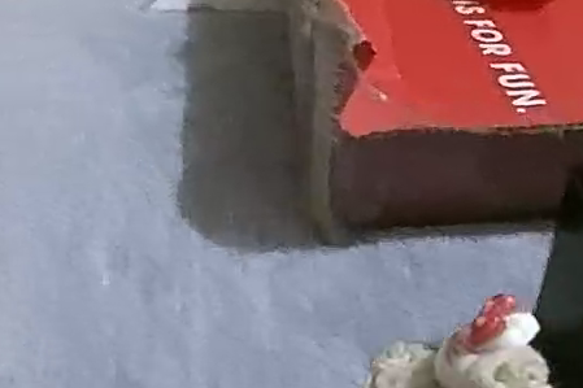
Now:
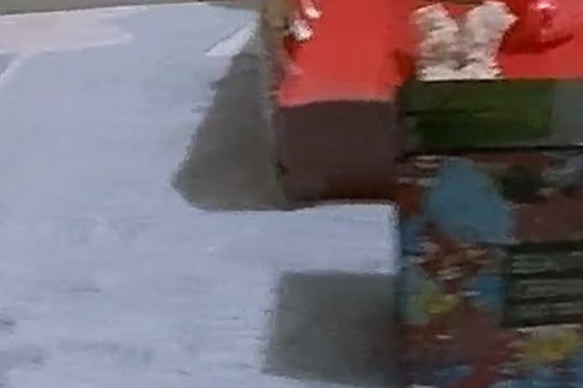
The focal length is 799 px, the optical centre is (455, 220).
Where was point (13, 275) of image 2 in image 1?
[17, 371]
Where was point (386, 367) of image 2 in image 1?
out of view
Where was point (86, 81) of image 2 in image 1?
[12, 46]
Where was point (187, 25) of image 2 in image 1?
out of view
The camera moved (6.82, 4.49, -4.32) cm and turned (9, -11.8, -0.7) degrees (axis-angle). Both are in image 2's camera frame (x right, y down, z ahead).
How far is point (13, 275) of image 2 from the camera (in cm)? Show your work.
Match in image 1: (17, 371)
Lens distortion: too large to triangulate
Depth: about 22.1 cm
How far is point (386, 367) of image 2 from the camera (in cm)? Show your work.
Match in image 1: out of view, so can't triangulate
Depth: about 19.5 cm
